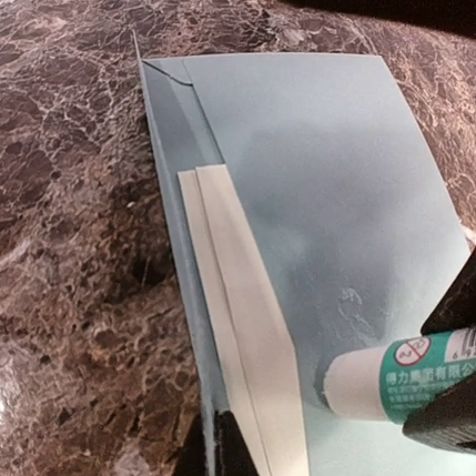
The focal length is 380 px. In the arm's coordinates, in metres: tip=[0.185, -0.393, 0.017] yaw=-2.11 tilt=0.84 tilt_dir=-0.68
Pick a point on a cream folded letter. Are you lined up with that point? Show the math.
Cream folded letter: at (238, 313)
Where the gripper would land if it went straight down: (212, 425)
Offset right in the image ≈ 0.007 m
Offset up in the image ≈ 0.032 m
Image right, in the arm's axes = (cos(yaw), sin(yaw)) = (cos(-2.11), sin(-2.11)) = (-0.513, -0.858)
Image up, in the arm's axes = (-sin(yaw), cos(yaw)) = (0.858, -0.513)
Move = offset right * image right + offset up * image up = 0.007 * (-0.513, -0.858) + 0.032 * (0.858, -0.513) = (0.024, -0.022) m
Goal = tip + move = (0.185, -0.393) + (0.024, -0.022) = (0.209, -0.415) m
Distance to move = sqrt(0.024^2 + (-0.022)^2) = 0.033 m
Lined up (within 0.02 m)? 0.033 >= 0.02, so no
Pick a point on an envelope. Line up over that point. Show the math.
Envelope: at (337, 170)
Where the gripper would land if it went straight down: (212, 425)
Offset right in the image ≈ 0.047 m
Offset up in the image ≈ 0.084 m
Image right, in the arm's axes = (cos(yaw), sin(yaw)) = (cos(-2.11), sin(-2.11)) = (-0.513, -0.858)
Image up, in the arm's axes = (-sin(yaw), cos(yaw)) = (0.858, -0.513)
Move = offset right * image right + offset up * image up = 0.047 * (-0.513, -0.858) + 0.084 * (0.858, -0.513) = (0.048, -0.083) m
Goal = tip + move = (0.185, -0.393) + (0.048, -0.083) = (0.233, -0.476) m
Distance to move = sqrt(0.048^2 + (-0.083)^2) = 0.096 m
Lined up already (within 0.02 m)? 0.096 >= 0.02, so no
